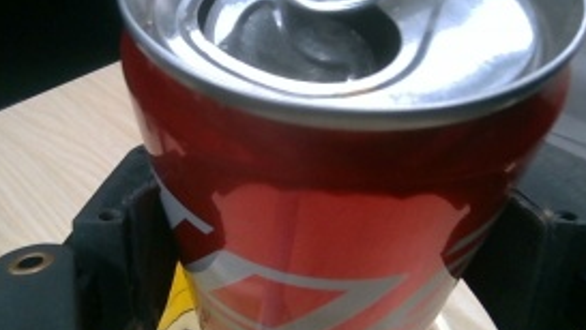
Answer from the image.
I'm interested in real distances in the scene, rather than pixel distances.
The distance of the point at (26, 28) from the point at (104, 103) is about 546 mm.
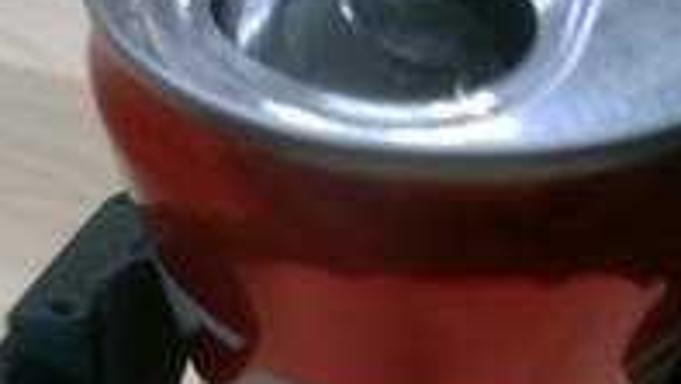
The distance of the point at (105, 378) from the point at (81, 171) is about 186 mm.
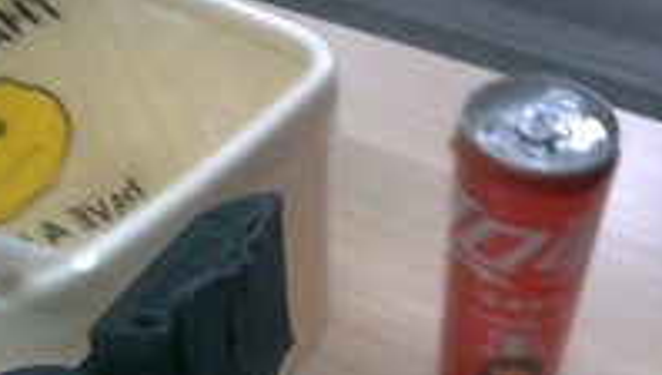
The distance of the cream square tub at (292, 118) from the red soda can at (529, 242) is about 90 mm.
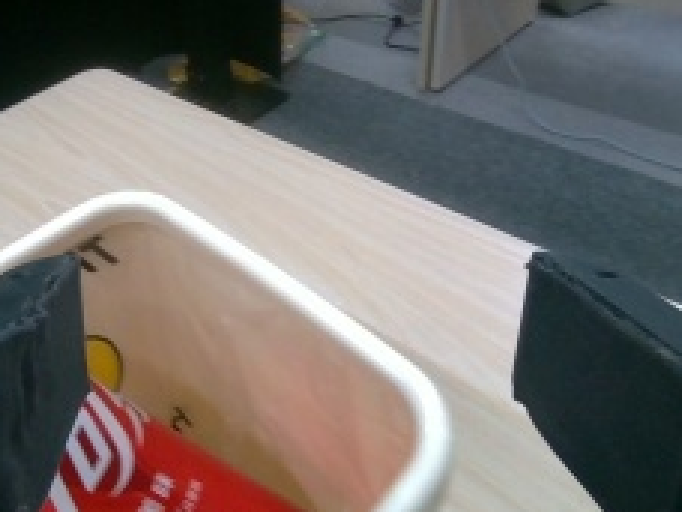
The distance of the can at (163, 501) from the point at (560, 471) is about 199 mm.
